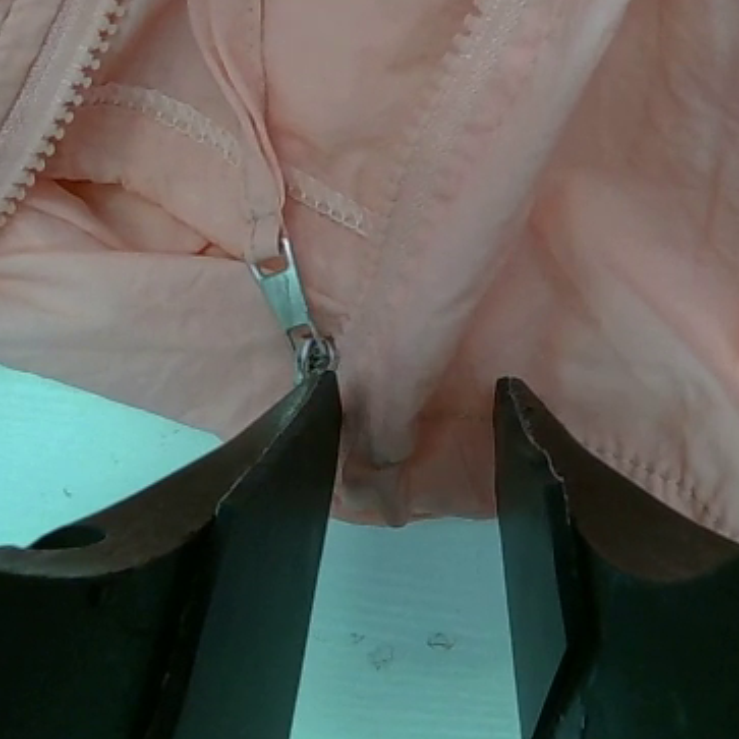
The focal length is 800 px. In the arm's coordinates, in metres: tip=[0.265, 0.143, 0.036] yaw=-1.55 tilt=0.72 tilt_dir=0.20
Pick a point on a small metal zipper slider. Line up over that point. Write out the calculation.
Small metal zipper slider: pixel (277, 275)
Where the gripper would land: (414, 397)
Error right in the image ~ -0.029 m
Error up in the image ~ 0.022 m
Image right, in the arm's axes = (cos(yaw), sin(yaw)) = (cos(-1.55), sin(-1.55)) = (0.021, -1.000)
Image up, in the arm's axes = (-sin(yaw), cos(yaw)) = (1.000, 0.021)
Move = error right * image right + error up * image up = -0.029 * (0.021, -1.000) + 0.022 * (1.000, 0.021) = (0.021, 0.029) m
Target = tip + move = (0.265, 0.143) + (0.021, 0.029) = (0.286, 0.172) m
Length of the move = sqrt(0.021**2 + 0.029**2) = 0.036 m
Lined up to begin with (within 0.02 m)? 0.036 >= 0.02, so no
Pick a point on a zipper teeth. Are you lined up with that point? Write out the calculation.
Zipper teeth: pixel (84, 72)
Where the gripper would land: (414, 397)
Error right in the image ~ -0.058 m
Error up in the image ~ 0.058 m
Image right, in the arm's axes = (cos(yaw), sin(yaw)) = (cos(-1.55), sin(-1.55)) = (0.021, -1.000)
Image up, in the arm's axes = (-sin(yaw), cos(yaw)) = (1.000, 0.021)
Move = error right * image right + error up * image up = -0.058 * (0.021, -1.000) + 0.058 * (1.000, 0.021) = (0.057, 0.059) m
Target = tip + move = (0.265, 0.143) + (0.057, 0.059) = (0.322, 0.202) m
Length of the move = sqrt(0.057**2 + 0.059**2) = 0.082 m
Lined up (within 0.02 m)? 0.082 >= 0.02, so no
